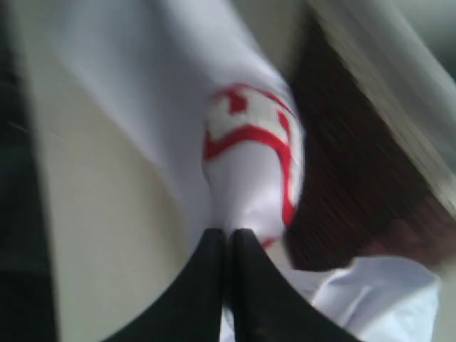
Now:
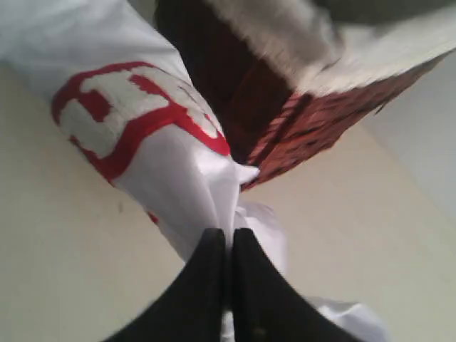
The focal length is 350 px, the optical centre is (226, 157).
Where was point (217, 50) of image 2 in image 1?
[356, 158]
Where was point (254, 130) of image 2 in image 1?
[375, 241]
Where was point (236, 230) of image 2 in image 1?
on the gripper
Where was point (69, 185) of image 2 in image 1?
[178, 237]
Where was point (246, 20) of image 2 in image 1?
[397, 143]
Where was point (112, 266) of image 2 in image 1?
hidden
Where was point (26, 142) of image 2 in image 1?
[155, 189]
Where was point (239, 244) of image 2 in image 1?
on the gripper
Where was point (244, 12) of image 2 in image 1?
[398, 136]
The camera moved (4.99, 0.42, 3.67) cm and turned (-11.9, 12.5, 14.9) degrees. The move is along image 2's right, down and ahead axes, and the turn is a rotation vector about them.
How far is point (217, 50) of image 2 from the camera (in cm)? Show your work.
Same point in image 1: (356, 158)
Lens distortion: small
Without the rotation = (356, 158) rotated by (11.9, -12.5, -14.9) degrees = (264, 63)
Parallax in x = 264 - 217 = 47 px
Pixels from centre = 264 - 226 = 38 px
Depth = (focal length * move right - pixels from centre * move ahead) / parallax = (350 * 4.99 - 38 * 3.67) / 47 = (1746.5 - 139.46) / 47 = 1607.04 / 47 = 34.2 cm
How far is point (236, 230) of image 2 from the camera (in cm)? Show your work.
Same point in image 1: it moves with the camera, so can't triangulate
Depth by eye: about 11.5 cm
